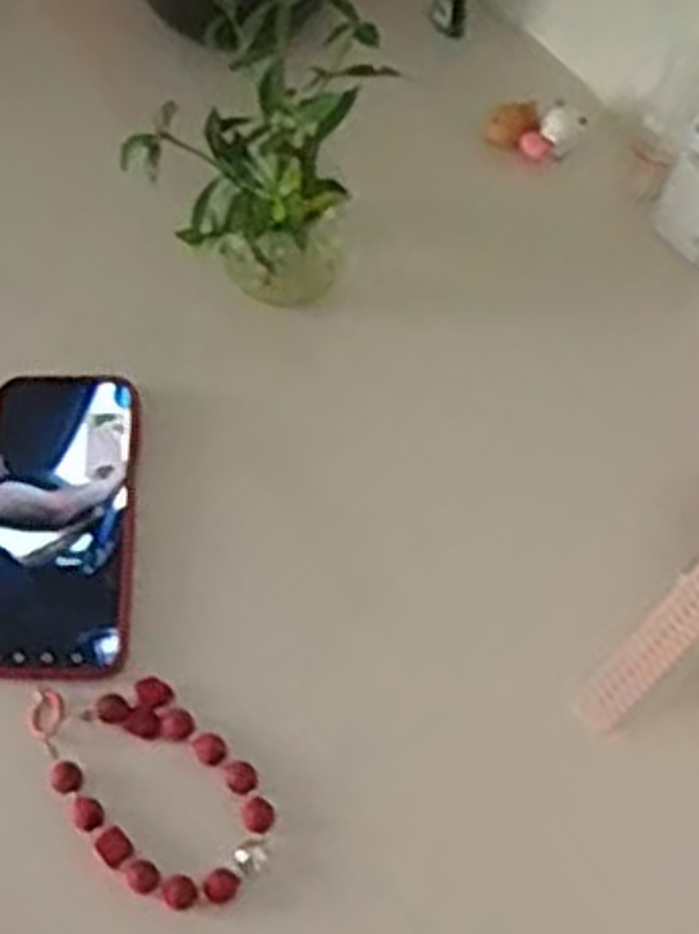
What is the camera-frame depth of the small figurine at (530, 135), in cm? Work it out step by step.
Edges: (482, 128), (588, 128)
True size parallel to the image plane ~ 6.4 cm
Size in pixels = 588 - 482 = 106 px
Focal length ~ 1370 px
Distance = focal length * true size / size in pixels = 1370 * 6.4 / 106 = 82.7 cm
